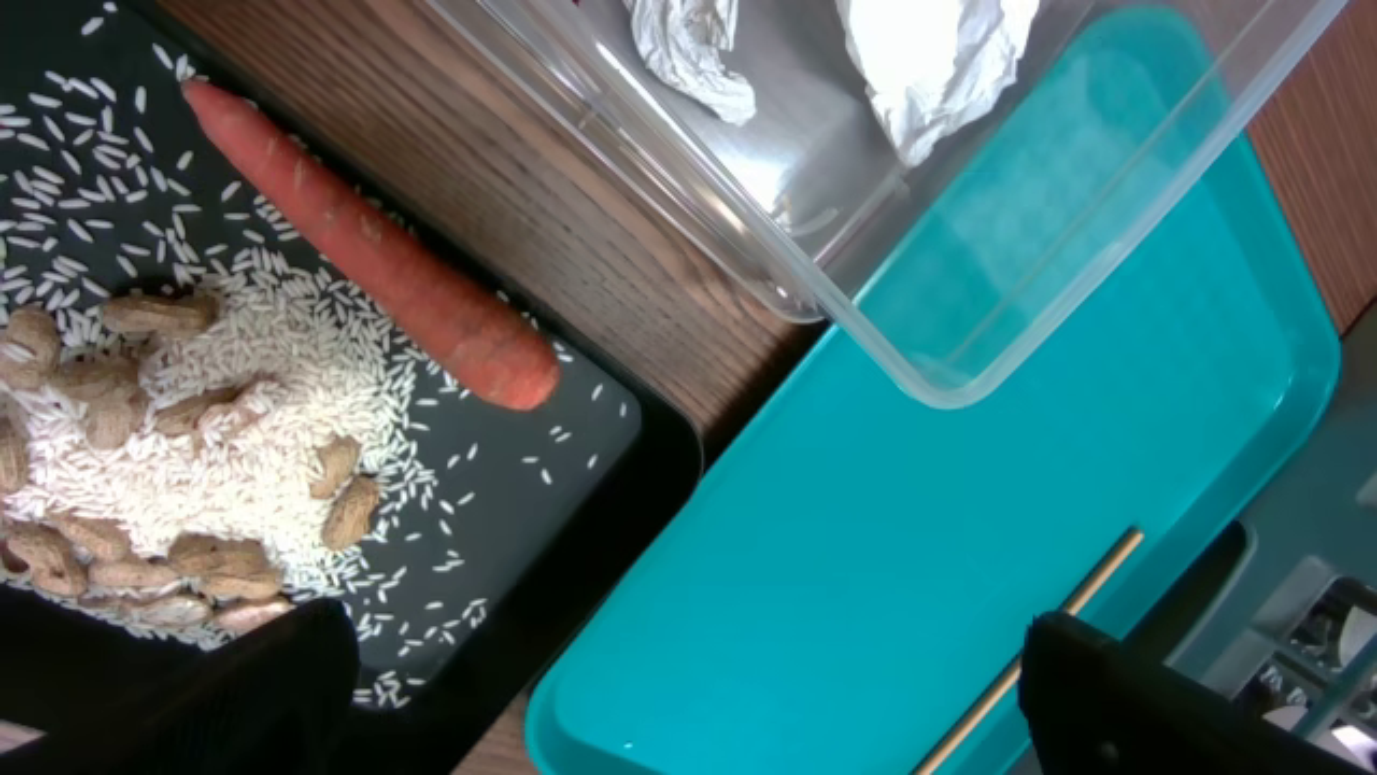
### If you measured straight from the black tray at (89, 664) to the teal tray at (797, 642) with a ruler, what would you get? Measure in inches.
10.9 in

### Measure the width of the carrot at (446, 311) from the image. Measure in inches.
0.8 in

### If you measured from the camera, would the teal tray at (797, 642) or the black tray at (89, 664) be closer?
The black tray

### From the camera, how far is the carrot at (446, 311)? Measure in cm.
21.1 cm

